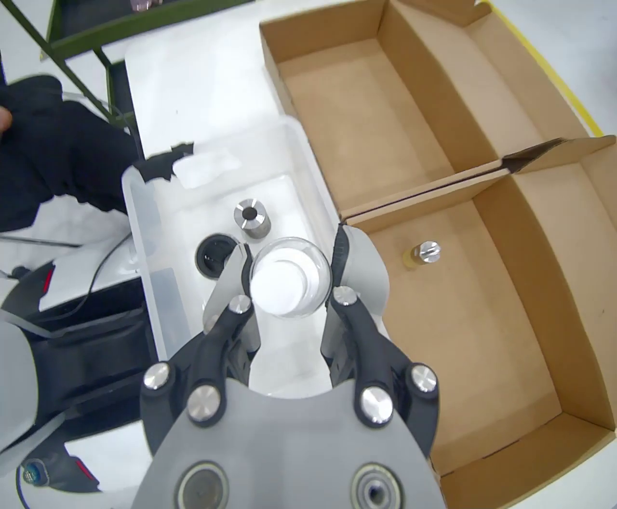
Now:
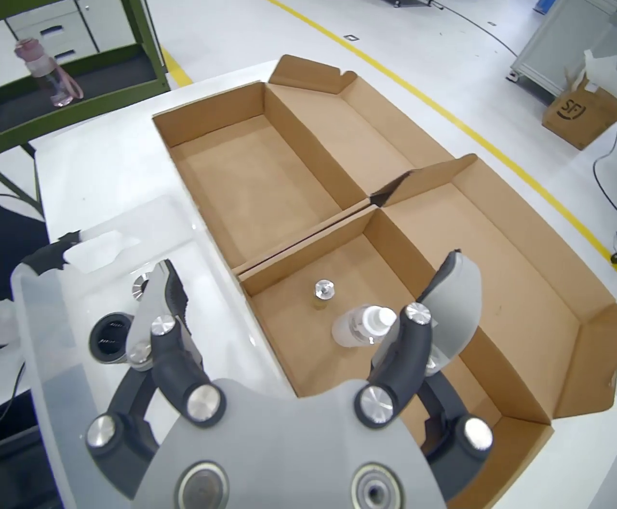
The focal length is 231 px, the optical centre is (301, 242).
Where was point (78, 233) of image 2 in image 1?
[192, 145]
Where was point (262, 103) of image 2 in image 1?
[379, 24]
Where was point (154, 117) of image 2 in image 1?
[262, 25]
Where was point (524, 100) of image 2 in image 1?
out of view
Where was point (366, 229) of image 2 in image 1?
[479, 195]
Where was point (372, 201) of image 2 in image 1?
[503, 165]
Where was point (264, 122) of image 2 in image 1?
[376, 48]
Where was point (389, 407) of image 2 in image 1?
on the gripper
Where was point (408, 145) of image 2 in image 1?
[538, 107]
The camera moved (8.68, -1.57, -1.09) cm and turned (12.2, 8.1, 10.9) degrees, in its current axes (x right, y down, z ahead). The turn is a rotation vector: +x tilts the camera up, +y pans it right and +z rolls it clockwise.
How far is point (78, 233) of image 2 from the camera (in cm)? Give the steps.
Same point in image 1: (192, 145)
Lens distortion: too large to triangulate
Depth by eye ~ 23.9 cm
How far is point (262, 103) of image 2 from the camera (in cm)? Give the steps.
Same point in image 1: (379, 24)
Lens distortion: too large to triangulate
Depth by eye ~ 45.3 cm
